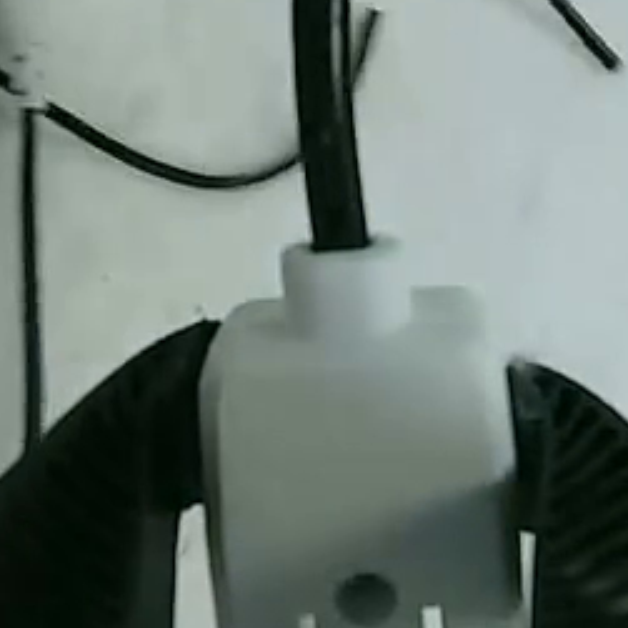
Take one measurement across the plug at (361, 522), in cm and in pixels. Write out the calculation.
True size: about 3.1 cm
Endpoints: (210, 531), (510, 514)
Size in the image = sqrt((510 - 210)^2 + (531 - 514)^2) = 300 px
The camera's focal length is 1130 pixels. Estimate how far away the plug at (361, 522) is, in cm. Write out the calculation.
Depth = focal length * true size / size in the image = 1130 * 3.1 / 300 = 11.7 cm
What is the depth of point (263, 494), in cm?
11.6
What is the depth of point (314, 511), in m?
0.116
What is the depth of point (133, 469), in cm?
10.9
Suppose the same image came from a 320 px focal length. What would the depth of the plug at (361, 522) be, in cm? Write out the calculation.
Depth = focal length * true size / size in the image = 320 * 3.1 / 300 = 3.3 cm
